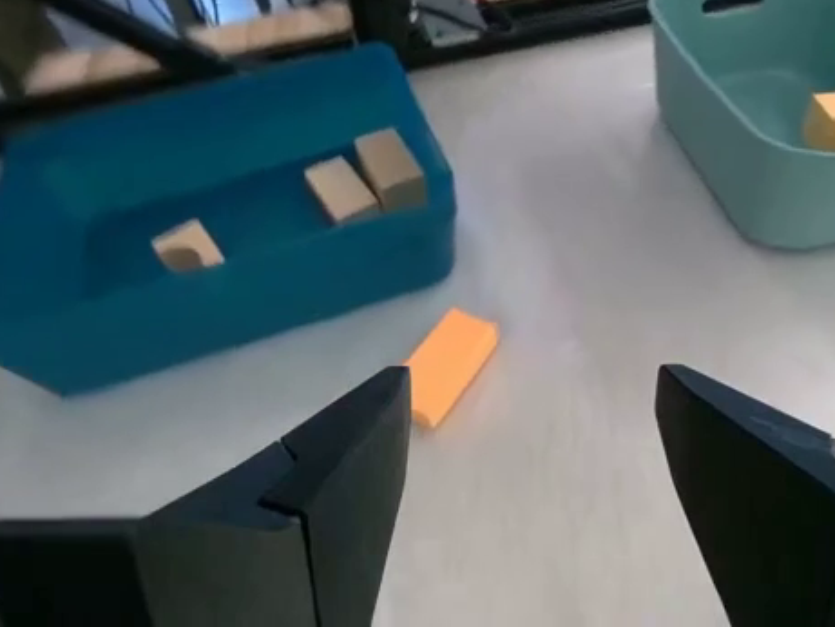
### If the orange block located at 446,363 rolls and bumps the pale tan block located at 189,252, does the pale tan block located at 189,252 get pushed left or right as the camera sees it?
left

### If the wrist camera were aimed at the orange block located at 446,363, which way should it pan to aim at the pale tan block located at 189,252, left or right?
left

